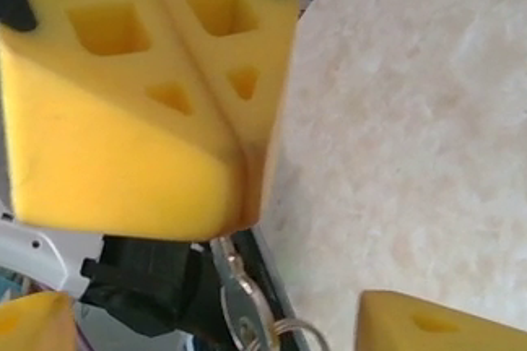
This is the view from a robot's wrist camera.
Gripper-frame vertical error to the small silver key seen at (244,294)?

20.4 centimeters down

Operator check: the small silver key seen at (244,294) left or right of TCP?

right

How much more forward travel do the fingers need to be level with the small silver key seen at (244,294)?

21.5 centimeters

